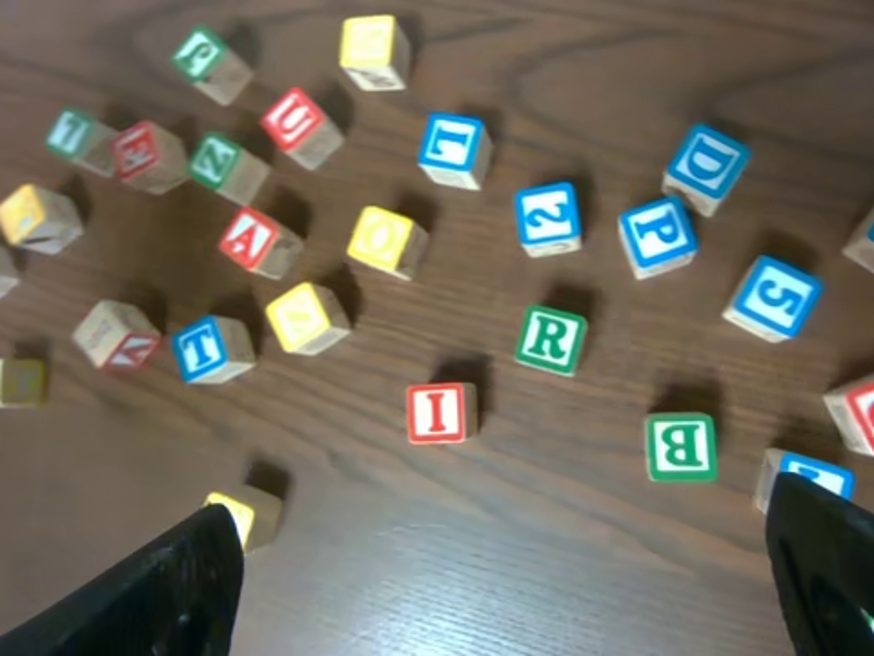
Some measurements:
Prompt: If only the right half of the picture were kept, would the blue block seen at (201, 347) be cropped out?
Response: yes

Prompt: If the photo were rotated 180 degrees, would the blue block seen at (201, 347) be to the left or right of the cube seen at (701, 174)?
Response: right

